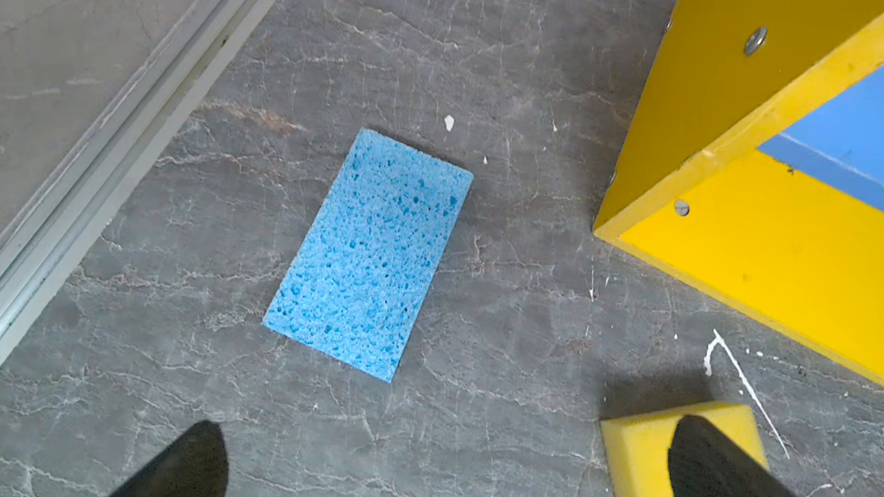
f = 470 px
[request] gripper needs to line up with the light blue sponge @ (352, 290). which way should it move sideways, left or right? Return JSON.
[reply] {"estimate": "left"}
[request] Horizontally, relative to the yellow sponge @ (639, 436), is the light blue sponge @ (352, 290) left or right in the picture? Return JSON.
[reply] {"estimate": "left"}
